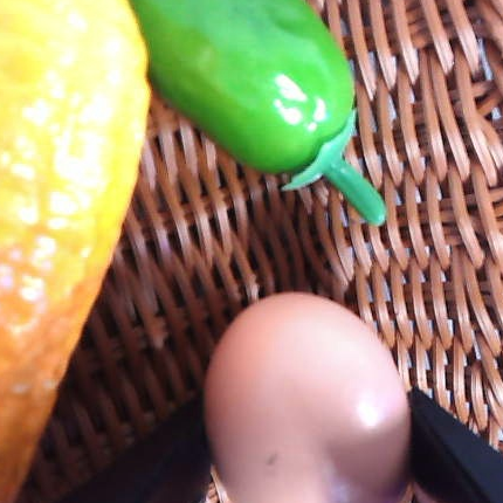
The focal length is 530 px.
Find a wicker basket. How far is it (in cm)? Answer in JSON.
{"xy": [466, 254], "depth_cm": 12.2}
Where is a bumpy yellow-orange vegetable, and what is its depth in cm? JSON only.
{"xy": [23, 229], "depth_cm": 7.4}
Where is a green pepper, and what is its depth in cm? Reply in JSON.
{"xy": [249, 70], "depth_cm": 9.4}
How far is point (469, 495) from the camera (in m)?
0.08
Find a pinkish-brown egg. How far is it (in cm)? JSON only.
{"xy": [310, 422], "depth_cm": 8.8}
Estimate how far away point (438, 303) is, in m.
0.13
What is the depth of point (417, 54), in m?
0.11
